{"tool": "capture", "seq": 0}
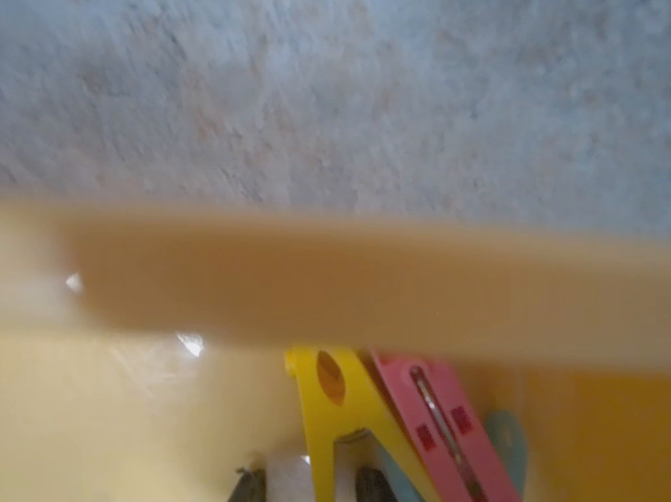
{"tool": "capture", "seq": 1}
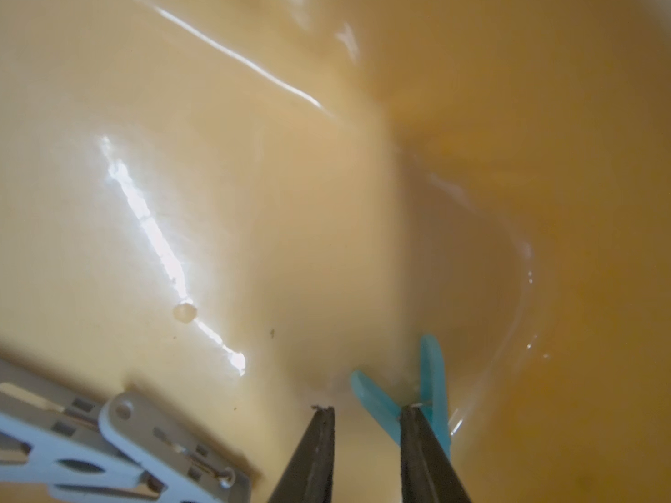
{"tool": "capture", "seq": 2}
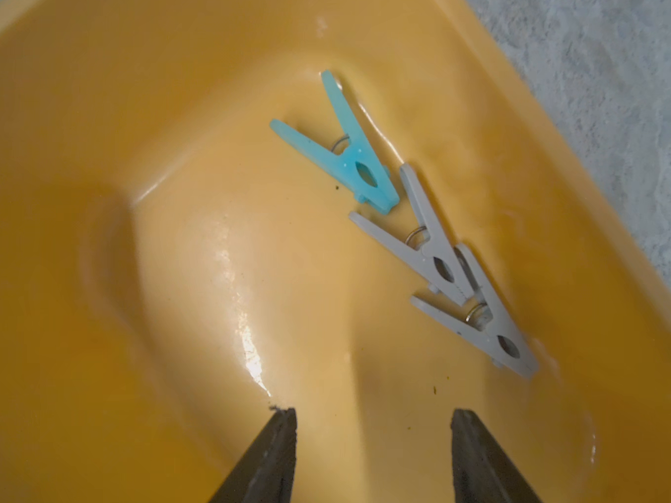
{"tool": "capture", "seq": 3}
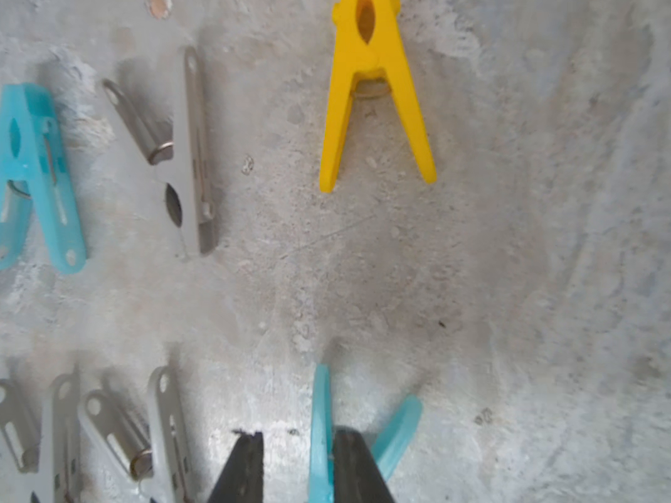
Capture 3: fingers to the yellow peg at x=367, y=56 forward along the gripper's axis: 0.05m
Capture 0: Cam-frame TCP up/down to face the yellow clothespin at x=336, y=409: up
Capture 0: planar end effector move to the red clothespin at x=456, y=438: right: 0.03m, then up: 0.03m
